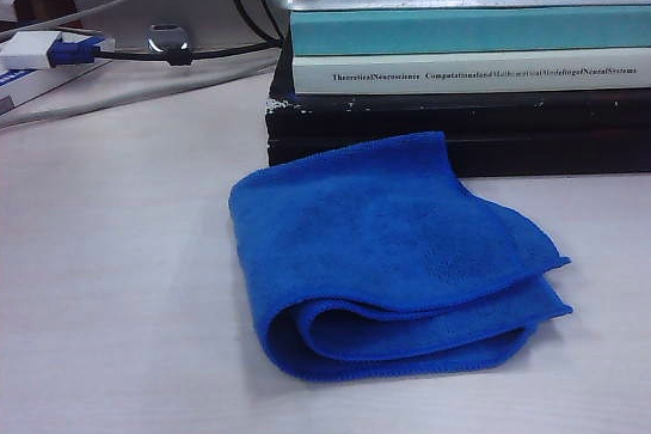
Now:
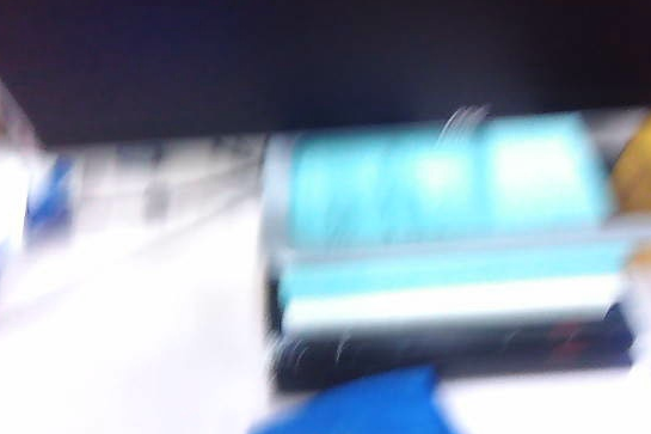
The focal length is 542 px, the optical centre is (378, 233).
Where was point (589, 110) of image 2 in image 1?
out of view
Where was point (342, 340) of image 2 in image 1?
[351, 98]
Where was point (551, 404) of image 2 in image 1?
[597, 188]
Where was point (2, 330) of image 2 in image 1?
[2, 134]
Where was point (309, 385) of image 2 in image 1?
[312, 147]
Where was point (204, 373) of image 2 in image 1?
[200, 161]
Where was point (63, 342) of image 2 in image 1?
[60, 141]
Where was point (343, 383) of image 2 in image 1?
[350, 147]
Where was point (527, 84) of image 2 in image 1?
out of view
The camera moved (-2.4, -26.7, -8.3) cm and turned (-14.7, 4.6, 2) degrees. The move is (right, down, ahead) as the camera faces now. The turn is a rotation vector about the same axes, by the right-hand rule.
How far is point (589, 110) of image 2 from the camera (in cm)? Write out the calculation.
In image 1: out of view, so can't triangulate
Estimated depth ≈ 36.9 cm
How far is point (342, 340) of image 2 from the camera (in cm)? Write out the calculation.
In image 1: (351, 98)
Lens distortion: small
Corrected for the turn = (351, 98) rotated by (14.7, -4.6, -2) degrees = (294, -63)
Disparity in y = -63 - 340 = -403 px
Pixels from centre = -63 - 233 = -296 px
Depth = (focal length × move down - pixels from centre × move ahead) / disparity = (542 × (-26.7) - (-296) × (-8.3)) / (-403) = (-14471.4 - 2456.8) / (-403) = -16928.2 / (-403) = 42.0 cm
